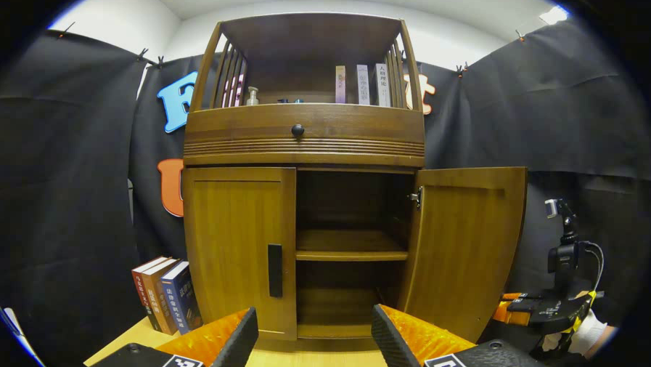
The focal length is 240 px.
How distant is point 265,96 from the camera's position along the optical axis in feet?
2.64

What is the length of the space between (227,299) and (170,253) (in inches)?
24.94

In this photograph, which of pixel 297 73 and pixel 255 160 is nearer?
pixel 255 160

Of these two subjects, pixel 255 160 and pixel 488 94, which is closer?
pixel 255 160

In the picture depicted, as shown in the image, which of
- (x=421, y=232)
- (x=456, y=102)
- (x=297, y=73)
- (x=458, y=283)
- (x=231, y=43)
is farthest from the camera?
(x=456, y=102)

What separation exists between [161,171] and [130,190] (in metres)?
0.20

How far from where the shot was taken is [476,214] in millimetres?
305

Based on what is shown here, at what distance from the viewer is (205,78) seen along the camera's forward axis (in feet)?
1.60

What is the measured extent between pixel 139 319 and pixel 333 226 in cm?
104.8

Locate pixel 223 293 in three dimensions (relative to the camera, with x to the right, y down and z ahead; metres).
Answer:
(-0.245, 0.292, 0.460)

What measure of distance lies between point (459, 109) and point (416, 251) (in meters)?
1.02

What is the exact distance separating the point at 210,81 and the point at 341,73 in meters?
0.64

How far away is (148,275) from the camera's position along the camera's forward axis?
428mm

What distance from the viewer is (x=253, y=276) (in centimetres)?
46.0

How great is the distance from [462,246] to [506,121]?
855 millimetres

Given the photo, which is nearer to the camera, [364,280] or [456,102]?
[364,280]

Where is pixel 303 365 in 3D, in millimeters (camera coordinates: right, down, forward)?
(-55, 517, 415)

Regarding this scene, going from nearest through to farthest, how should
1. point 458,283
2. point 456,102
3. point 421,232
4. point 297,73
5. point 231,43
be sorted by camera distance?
point 458,283 → point 421,232 → point 231,43 → point 297,73 → point 456,102

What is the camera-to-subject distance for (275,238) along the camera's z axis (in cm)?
46.0

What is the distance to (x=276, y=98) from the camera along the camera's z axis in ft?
2.65

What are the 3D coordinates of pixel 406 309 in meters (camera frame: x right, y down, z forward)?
(0.192, 0.325, 0.443)

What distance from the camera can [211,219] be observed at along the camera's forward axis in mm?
454

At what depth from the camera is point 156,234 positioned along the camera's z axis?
0.86 m
